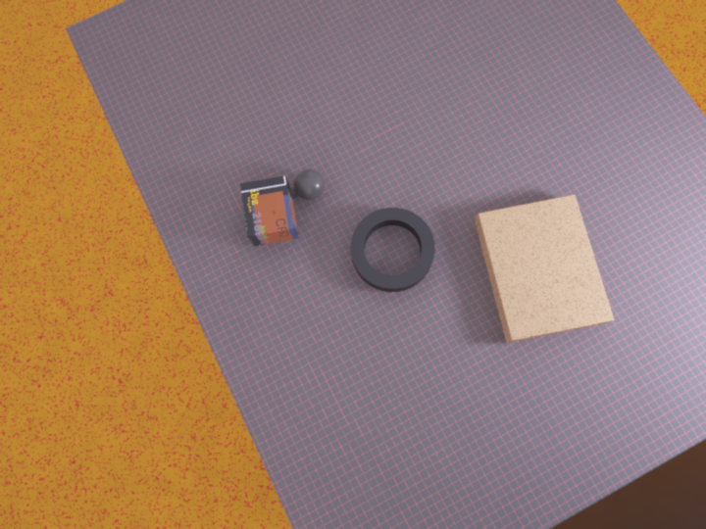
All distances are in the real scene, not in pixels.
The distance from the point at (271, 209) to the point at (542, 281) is 14 inches.
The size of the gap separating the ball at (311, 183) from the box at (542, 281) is 8 inches.
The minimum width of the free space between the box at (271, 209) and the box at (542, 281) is 10 inches.
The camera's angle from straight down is 14°.
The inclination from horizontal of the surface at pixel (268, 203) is 0°.
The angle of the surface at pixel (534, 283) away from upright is 90°.
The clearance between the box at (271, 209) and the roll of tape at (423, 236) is 3 inches.
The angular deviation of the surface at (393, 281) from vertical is 90°.
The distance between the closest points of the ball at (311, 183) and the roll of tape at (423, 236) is 3 inches.
